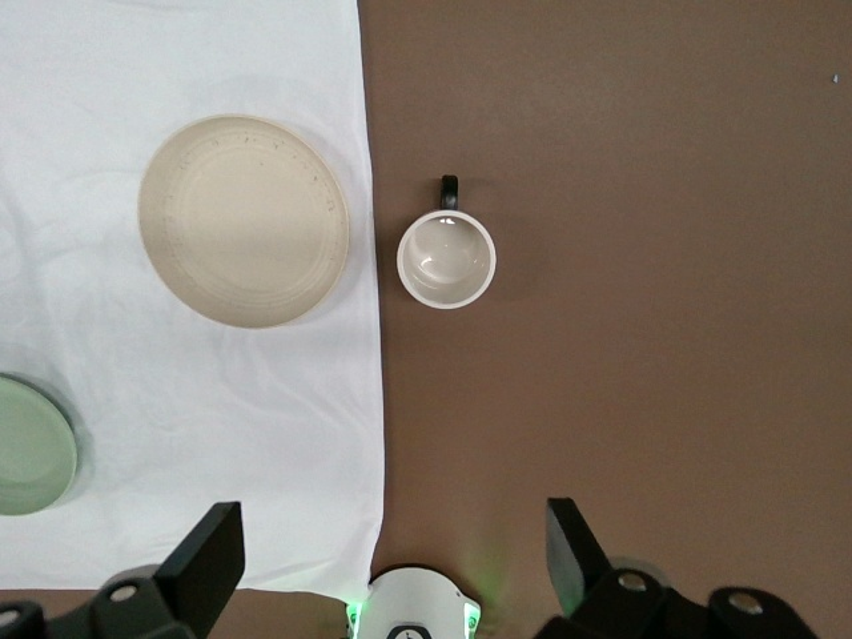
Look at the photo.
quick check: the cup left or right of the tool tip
right
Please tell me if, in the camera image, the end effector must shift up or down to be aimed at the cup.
up
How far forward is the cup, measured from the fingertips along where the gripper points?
41.7 centimetres
